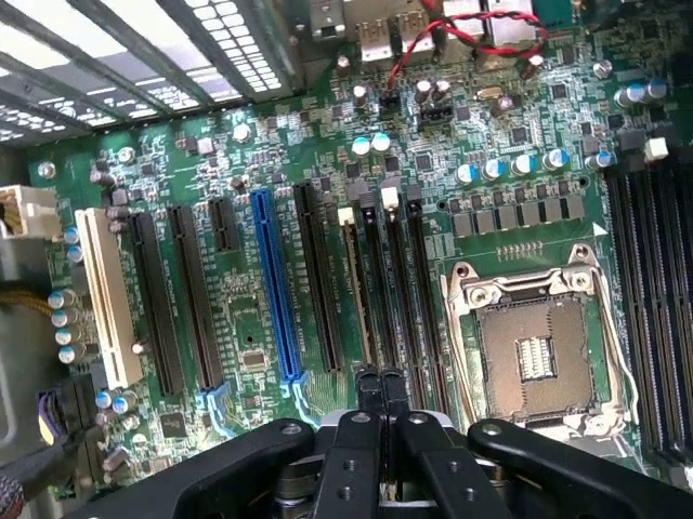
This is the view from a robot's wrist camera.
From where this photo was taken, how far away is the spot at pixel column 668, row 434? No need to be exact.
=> The spot at pixel column 668, row 434 lies at roughly 198 millimetres from the camera.
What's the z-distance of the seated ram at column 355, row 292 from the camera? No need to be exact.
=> The distance between the lens and the seated ram at column 355, row 292 is 204 millimetres.
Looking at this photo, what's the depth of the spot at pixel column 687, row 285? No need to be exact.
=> The spot at pixel column 687, row 285 is at a depth of 196 millimetres.
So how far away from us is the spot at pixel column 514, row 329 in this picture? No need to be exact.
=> The spot at pixel column 514, row 329 is at a depth of 201 millimetres.
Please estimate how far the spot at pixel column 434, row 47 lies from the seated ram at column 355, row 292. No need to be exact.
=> The actual distance between the spot at pixel column 434, row 47 and the seated ram at column 355, row 292 is close to 115 millimetres.
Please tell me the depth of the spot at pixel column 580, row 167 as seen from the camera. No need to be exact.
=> From the viewpoint of this photo, the spot at pixel column 580, row 167 is 197 millimetres away.
